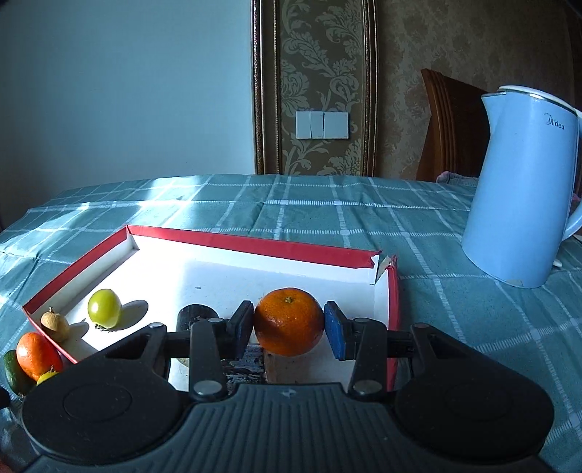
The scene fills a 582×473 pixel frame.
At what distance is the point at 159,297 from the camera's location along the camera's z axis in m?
0.243

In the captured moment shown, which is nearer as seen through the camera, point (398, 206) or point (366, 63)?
point (398, 206)

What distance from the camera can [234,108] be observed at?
2.523ft

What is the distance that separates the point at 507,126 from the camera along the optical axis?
21.2 cm

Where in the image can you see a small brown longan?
[54,324]

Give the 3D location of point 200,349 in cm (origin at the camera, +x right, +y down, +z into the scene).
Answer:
(-2.6, 3.2, 7.3)

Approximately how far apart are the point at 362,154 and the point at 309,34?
0.442m

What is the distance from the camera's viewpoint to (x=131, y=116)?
0.715m

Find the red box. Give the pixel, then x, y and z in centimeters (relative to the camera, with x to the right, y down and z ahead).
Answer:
(255,244), at (-3.4, 0.2, 27.6)

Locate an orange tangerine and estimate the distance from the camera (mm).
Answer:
[287,321], 122 mm

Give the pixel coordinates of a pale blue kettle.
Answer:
(523, 185)

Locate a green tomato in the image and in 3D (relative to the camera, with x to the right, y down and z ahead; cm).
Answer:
(104, 307), at (-15.6, 5.5, 18.8)

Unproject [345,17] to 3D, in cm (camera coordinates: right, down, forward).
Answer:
(18.0, -72.1, 63.3)

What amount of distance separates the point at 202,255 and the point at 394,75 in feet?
3.066

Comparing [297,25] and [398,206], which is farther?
[297,25]

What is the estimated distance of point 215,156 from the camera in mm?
834

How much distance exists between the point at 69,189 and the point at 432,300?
3.704 feet

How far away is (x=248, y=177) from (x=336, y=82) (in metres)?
0.457

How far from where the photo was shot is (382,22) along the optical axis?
0.693 metres

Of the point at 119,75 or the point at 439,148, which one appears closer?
the point at 119,75

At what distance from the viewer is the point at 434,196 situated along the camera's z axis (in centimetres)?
50.7

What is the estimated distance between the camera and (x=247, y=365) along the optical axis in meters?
0.140
